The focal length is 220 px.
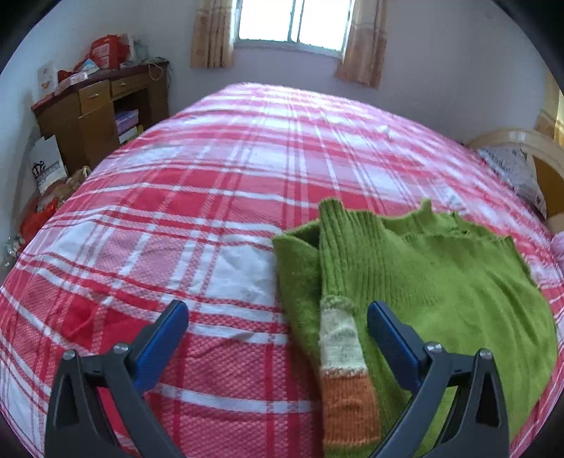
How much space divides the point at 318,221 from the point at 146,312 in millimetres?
129

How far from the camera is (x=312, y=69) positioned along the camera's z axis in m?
1.35

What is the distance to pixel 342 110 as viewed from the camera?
615 mm

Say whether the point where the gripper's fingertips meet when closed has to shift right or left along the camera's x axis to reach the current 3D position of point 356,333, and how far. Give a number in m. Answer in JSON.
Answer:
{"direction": "right", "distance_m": 0.040}

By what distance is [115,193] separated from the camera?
0.566ft

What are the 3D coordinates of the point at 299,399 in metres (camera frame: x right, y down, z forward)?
(0.012, 0.081, 0.087)

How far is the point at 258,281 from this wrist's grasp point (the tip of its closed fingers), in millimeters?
14

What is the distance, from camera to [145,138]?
0.29 metres

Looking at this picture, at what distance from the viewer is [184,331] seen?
0.324 ft

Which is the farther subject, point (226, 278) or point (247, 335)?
point (226, 278)

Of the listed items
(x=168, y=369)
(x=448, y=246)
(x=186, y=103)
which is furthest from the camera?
(x=186, y=103)

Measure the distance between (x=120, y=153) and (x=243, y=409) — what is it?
0.37 m

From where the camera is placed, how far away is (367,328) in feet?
0.35

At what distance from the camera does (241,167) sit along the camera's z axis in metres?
0.23

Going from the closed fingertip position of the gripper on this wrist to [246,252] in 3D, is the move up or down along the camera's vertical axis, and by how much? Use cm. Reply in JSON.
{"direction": "up", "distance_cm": 2.7}

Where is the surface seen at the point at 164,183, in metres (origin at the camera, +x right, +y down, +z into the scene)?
(-0.111, -0.057, 0.190)

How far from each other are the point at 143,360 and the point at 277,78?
6.399 feet

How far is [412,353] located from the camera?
63 millimetres

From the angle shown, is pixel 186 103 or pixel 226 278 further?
pixel 186 103

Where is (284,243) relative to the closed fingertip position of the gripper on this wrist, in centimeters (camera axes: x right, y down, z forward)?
(0.6, -3.2, 0.4)

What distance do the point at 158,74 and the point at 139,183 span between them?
1.81 meters

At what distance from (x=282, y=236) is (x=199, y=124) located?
310 millimetres

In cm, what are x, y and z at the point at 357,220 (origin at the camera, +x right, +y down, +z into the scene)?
(6.0, -1.4, 15.0)

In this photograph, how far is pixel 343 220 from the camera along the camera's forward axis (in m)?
0.14

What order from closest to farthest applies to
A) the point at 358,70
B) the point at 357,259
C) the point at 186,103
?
the point at 357,259
the point at 358,70
the point at 186,103

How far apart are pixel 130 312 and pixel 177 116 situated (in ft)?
1.49

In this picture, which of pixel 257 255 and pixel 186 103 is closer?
pixel 257 255
